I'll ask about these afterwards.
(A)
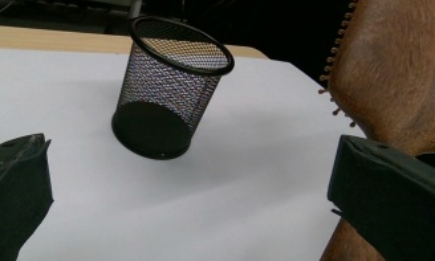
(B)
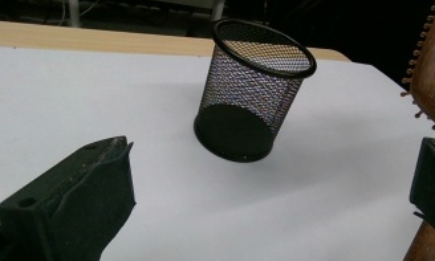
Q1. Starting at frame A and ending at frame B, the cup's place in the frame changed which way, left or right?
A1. Right

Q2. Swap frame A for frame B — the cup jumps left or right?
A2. Right

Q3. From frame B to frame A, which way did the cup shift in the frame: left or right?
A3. Left

